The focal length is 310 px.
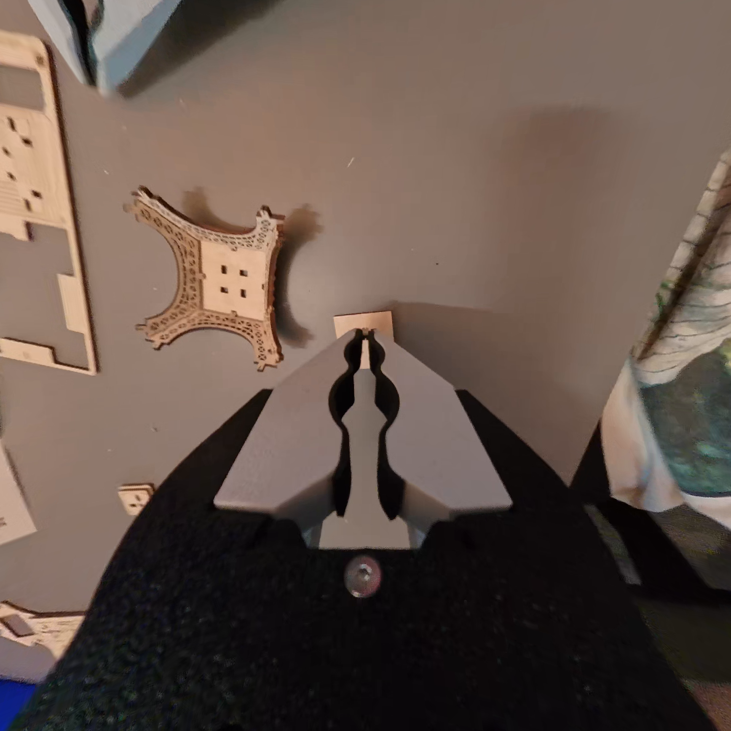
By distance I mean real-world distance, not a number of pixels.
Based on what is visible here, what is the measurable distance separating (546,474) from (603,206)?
0.141 meters

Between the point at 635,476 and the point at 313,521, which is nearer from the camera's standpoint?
the point at 313,521

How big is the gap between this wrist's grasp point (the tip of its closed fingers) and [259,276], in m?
0.068

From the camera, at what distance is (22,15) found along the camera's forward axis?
0.138 meters

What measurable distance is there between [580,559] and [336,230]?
156 mm

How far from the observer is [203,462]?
0.074 m

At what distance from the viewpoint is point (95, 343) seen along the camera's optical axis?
0.193m

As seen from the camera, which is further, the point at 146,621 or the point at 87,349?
the point at 87,349

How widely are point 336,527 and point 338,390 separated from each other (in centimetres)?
17.1

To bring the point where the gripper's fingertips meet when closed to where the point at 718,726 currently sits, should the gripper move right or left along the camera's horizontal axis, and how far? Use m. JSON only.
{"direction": "right", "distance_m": 0.348}

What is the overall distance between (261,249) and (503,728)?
0.575 feet

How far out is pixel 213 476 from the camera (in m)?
0.070

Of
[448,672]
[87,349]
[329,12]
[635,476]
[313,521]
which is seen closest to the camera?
[448,672]

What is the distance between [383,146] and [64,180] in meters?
0.165

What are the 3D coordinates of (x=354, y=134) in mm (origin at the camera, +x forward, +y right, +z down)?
(143, -5, -108)

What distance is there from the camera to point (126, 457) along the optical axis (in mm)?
223

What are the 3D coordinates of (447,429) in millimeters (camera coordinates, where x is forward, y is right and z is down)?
(83, 22, 17)

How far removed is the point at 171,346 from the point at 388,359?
0.150 metres

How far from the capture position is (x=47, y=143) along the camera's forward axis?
0.502 feet

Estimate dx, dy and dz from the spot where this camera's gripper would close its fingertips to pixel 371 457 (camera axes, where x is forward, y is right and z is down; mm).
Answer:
(51, 4, 75)

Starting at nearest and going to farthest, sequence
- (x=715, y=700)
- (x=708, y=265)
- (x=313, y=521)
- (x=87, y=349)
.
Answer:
(x=313, y=521) < (x=708, y=265) < (x=87, y=349) < (x=715, y=700)

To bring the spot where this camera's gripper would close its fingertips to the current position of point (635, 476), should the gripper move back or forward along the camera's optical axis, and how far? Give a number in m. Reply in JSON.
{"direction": "forward", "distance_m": 0.099}

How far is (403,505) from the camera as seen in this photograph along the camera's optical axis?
72mm

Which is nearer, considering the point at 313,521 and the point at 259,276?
the point at 313,521

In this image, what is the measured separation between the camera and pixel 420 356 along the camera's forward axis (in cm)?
17.7

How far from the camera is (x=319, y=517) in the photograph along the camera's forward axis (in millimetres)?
72

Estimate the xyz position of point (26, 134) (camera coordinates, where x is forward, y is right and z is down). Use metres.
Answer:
(0.153, -0.169, -0.115)
